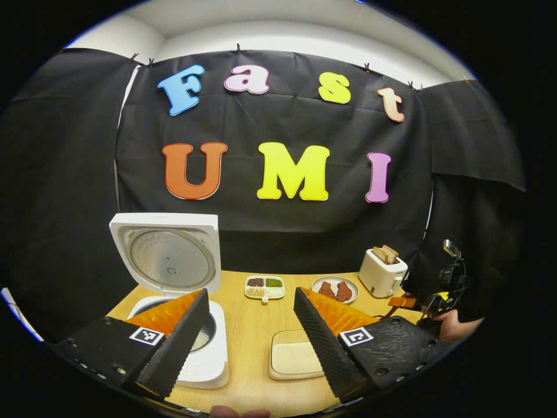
camera to the spot at (119, 279) distance pls about 628 millimeters
I'd like the distance from the camera to the spot at (320, 249). about 915 millimeters
Tell me which of the spot at (324, 224) and the spot at (217, 274) sits nearer to the lens. the spot at (217, 274)
distance camera the spot at (303, 118) about 771 millimeters
Checking: how far is the spot at (214, 306) from the spot at (320, 249)? about 661 millimeters
